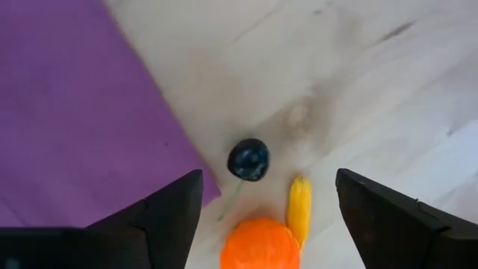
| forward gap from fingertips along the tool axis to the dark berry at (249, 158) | 3.2 cm |
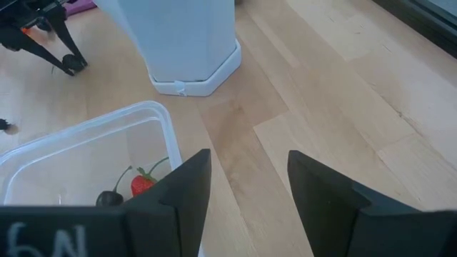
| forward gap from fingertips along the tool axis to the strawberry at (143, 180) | 10.0 cm |
